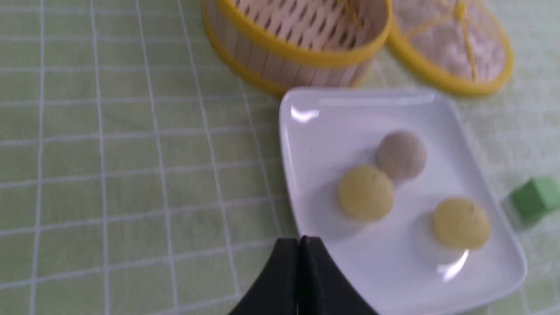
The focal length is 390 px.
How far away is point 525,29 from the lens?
0.705 metres

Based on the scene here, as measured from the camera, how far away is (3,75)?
0.367 m

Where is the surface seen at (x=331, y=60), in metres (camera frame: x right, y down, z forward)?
(0.051, -0.107, 0.415)

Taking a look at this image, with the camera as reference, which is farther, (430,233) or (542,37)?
(542,37)

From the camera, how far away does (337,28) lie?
1.660 ft

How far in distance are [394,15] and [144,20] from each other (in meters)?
0.342

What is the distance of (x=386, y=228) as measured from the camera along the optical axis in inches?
15.61

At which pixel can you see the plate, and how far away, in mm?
(315, 131), 435 mm

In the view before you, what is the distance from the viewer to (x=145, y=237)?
326 mm

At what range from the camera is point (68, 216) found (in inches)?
12.48

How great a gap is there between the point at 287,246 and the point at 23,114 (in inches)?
13.54

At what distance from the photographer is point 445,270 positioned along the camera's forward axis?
39.1 cm

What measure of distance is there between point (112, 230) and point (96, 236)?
0.012m

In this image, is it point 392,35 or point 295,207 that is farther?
point 392,35

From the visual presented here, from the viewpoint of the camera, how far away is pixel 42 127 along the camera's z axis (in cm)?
35.2

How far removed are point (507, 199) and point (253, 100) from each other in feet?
1.065

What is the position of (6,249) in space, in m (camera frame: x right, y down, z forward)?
(-0.203, 0.064, 0.291)

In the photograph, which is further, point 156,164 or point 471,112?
point 471,112
